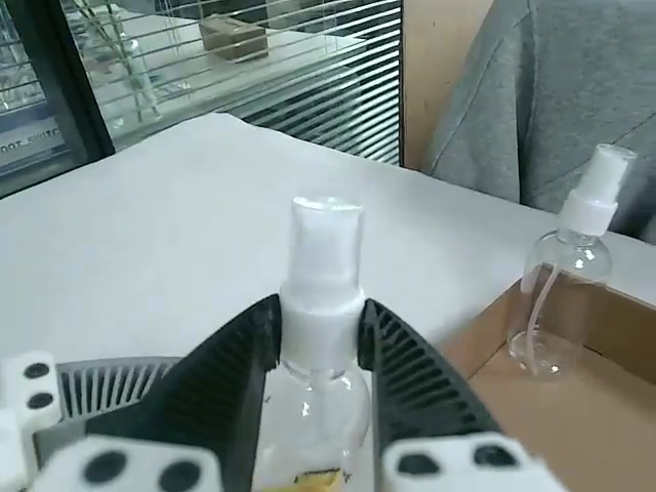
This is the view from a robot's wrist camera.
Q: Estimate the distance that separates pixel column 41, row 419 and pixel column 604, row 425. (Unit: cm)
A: 27.9 cm
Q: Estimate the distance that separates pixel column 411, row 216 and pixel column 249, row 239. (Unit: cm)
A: 15.6 cm
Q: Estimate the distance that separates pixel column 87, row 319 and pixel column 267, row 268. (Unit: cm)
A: 14.6 cm
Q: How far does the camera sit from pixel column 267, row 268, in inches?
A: 15.8 in
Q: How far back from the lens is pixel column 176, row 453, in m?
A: 0.074 m
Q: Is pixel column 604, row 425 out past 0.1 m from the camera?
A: Yes
